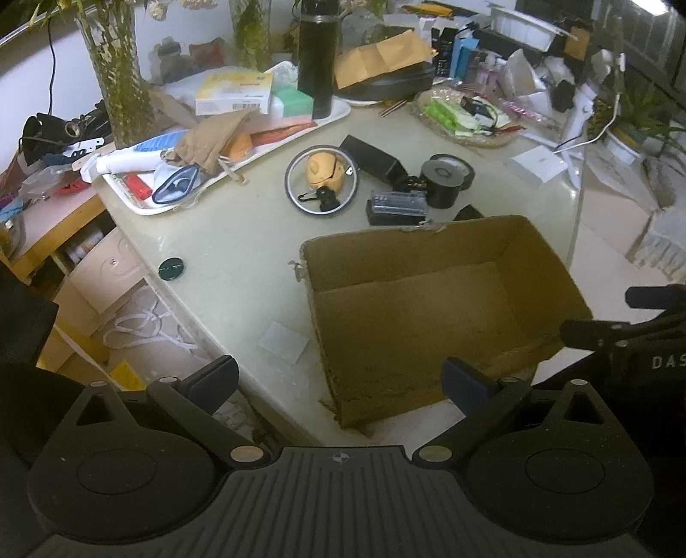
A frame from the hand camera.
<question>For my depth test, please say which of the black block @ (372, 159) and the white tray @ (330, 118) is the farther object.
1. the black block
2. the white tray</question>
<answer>2</answer>
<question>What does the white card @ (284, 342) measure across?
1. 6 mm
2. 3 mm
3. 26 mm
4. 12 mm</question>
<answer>3</answer>
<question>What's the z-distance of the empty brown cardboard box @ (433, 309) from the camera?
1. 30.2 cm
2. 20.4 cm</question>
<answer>1</answer>
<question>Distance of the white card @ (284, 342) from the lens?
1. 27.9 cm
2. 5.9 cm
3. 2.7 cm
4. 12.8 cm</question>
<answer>1</answer>
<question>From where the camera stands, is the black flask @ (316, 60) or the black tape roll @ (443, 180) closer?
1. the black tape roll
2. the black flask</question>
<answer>1</answer>
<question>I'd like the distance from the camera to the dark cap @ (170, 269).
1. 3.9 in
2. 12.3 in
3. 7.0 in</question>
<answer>2</answer>
